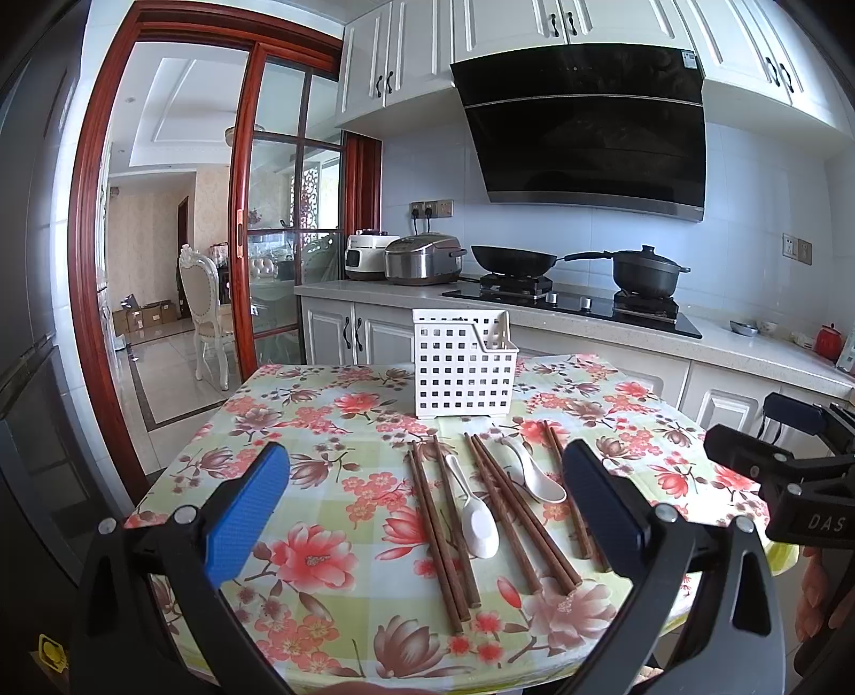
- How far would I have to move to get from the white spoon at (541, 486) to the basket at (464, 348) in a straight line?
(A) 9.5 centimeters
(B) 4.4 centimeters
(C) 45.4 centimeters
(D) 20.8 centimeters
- D
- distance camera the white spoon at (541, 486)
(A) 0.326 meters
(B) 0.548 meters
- A
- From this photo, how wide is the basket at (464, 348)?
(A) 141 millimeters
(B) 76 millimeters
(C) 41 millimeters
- A
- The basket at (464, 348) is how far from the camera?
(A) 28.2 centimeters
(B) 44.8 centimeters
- B
